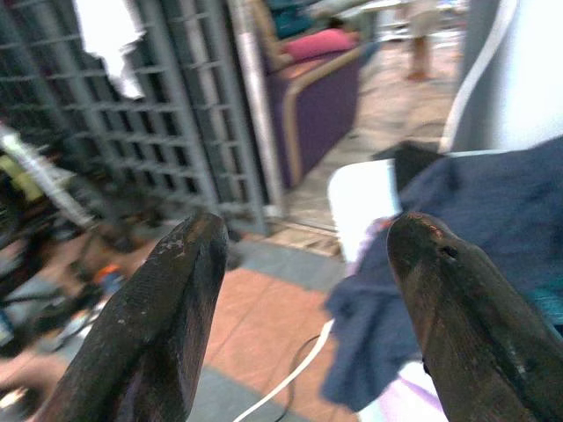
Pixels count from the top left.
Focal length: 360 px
whats closer to the camera the surface at <303, 250> or the surface at <177, 407>
the surface at <177, 407>

which is nearer, the surface at <533, 248> or the surface at <75, 71>
the surface at <533, 248>

Which is farther from the spot the photo was taken from, the surface at <279, 200> or the surface at <241, 103>?
the surface at <279, 200>

Depth estimate for the surface at <302, 224>, please. Use m.
roughly 1.34 m

What is the Euclidean distance between the surface at <303, 250> and the surface at <279, 200>, in m?
roughly 0.23 m

What's the length of the vector from the surface at <533, 248> to the surface at <241, 103>, in m?
roughly 0.95 m

